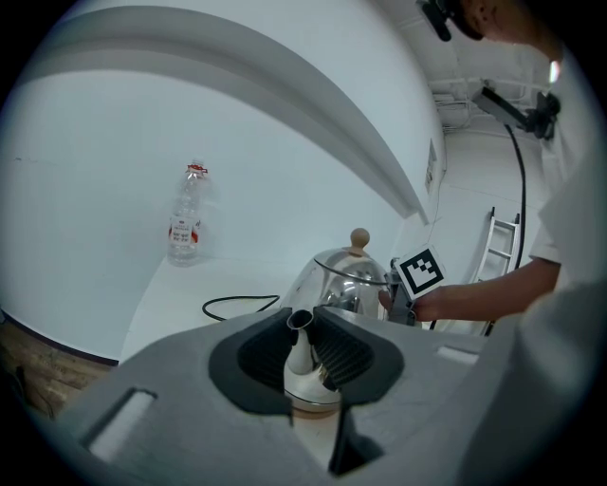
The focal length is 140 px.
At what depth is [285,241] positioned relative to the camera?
2.027 feet

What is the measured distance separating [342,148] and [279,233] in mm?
521

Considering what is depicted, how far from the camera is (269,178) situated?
49.2cm

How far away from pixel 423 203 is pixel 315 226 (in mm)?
1234

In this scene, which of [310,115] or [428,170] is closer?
[310,115]

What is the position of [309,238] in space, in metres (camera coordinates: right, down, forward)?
(0.029, -0.017, 0.689)

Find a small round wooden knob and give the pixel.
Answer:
(358, 237)

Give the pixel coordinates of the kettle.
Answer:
[346, 278]

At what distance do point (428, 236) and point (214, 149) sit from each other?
2.319m

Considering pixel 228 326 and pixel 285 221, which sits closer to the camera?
pixel 228 326

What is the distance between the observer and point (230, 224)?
0.470m

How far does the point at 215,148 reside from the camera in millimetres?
361

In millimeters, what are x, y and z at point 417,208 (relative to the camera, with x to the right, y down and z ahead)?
(1162, -347, 1213)

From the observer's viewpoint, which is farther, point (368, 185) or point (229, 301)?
point (368, 185)

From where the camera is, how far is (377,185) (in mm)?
862

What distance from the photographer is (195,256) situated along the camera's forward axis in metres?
0.395

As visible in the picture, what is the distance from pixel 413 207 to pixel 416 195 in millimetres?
357

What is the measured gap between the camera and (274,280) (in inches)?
18.53

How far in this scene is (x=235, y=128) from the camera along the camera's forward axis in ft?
1.209
